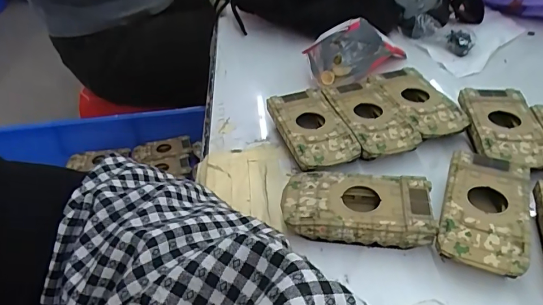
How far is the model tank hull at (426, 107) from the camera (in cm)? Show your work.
Edge pixels: (372, 76), (469, 124)
Real size ≈ 9.7 cm
Size in the image = √((469 − 372)² + (124 − 76)²) = 108 px
Focal length ≈ 420 px
Depth = focal length × real size ÷ size in the image = 420 × 9.7 ÷ 108 = 37.7 cm
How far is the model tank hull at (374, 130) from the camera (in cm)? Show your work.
Edge pixels: (322, 88), (421, 141)
Real size ≈ 9.6 cm
Size in the image = √((421 − 322)² + (141 − 88)²) = 112 px
Depth = focal length × real size ÷ size in the image = 420 × 9.6 ÷ 112 = 36.0 cm
